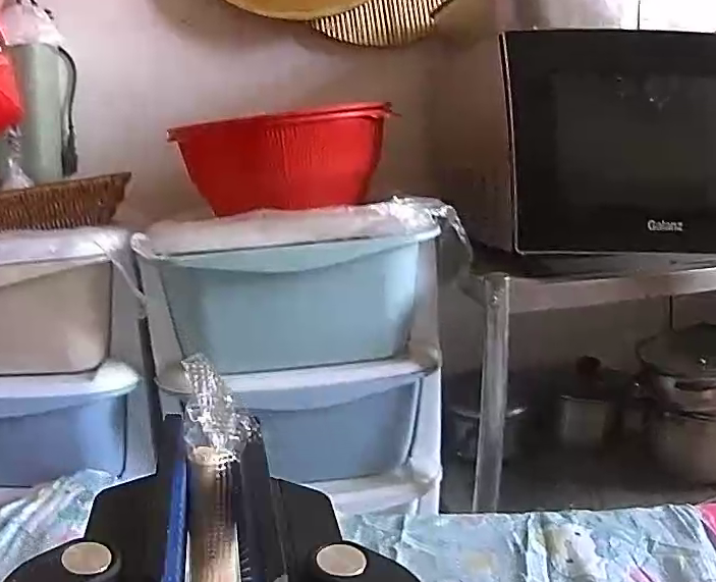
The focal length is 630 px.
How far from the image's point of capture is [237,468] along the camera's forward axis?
0.348 ft

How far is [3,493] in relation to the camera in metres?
0.698

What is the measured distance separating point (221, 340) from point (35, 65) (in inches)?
21.76

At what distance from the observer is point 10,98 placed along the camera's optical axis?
793 mm

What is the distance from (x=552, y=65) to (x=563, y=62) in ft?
0.046

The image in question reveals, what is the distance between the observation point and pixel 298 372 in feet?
2.319

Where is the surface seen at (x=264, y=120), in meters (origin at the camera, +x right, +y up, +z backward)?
(-0.097, 0.184, -0.657)

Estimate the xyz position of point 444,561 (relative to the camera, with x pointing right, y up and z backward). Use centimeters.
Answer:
(8.8, -24.1, -53.1)

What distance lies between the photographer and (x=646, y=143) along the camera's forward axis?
2.138ft

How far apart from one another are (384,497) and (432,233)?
0.321m

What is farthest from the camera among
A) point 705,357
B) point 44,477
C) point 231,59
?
point 231,59

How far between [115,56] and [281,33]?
274 mm

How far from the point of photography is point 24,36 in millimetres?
813

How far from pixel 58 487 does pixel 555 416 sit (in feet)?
2.529

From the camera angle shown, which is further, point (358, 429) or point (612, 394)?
point (612, 394)

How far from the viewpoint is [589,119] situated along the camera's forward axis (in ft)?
2.164

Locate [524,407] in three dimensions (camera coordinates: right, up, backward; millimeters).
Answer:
(280, -188, -1002)

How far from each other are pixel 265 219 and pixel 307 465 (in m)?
0.303

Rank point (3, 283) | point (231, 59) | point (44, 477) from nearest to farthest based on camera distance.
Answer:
point (3, 283), point (44, 477), point (231, 59)

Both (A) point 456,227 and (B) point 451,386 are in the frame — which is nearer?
(A) point 456,227

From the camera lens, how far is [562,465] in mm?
954

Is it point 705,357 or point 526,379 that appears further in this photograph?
point 526,379

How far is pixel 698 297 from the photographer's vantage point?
1.164 meters
